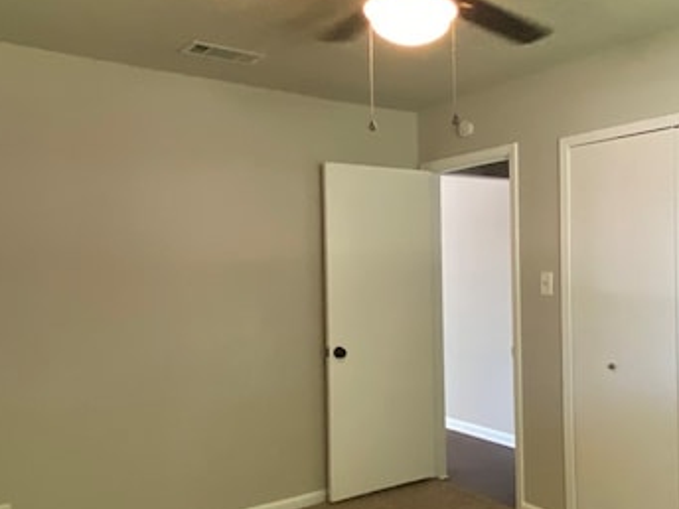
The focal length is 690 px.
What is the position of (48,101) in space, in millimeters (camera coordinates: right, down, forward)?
(-1334, -710, 3442)

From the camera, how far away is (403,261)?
14.3ft

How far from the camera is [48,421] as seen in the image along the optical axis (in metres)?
3.41

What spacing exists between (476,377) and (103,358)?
128 inches

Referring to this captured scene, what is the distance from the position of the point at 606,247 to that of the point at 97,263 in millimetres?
2484

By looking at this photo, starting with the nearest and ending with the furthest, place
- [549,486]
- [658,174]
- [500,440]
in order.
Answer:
1. [658,174]
2. [549,486]
3. [500,440]

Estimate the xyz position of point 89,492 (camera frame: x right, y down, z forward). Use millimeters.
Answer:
(-1185, 1151, 3491)

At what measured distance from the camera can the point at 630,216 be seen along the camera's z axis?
10.3 feet

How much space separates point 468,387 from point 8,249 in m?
3.79

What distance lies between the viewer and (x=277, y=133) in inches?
161

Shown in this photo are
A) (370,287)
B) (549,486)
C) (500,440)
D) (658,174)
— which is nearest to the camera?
(658,174)

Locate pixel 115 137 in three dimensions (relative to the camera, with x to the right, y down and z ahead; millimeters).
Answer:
(-1085, -577, 3599)

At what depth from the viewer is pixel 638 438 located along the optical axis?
310 centimetres

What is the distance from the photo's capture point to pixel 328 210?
412 centimetres

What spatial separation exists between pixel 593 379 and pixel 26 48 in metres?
3.11

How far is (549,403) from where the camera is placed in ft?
11.7

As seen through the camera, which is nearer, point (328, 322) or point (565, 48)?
point (565, 48)

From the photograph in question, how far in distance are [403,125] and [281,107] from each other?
90 cm

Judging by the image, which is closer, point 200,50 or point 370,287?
point 200,50

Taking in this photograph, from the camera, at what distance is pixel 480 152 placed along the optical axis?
402cm

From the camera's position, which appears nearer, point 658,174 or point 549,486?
point 658,174

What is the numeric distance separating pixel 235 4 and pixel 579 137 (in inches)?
68.9

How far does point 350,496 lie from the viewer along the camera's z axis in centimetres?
413
